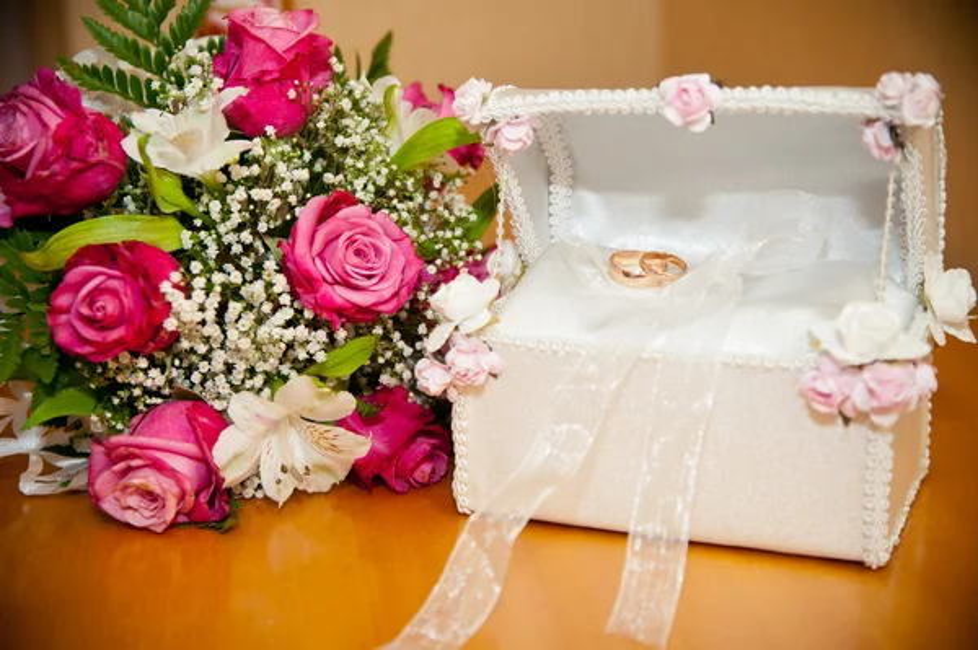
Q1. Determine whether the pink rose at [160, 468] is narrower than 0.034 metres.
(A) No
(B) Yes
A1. A

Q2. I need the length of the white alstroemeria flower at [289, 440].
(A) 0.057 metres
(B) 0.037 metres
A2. A

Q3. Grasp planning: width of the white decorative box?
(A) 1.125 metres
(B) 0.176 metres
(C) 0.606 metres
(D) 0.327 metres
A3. B

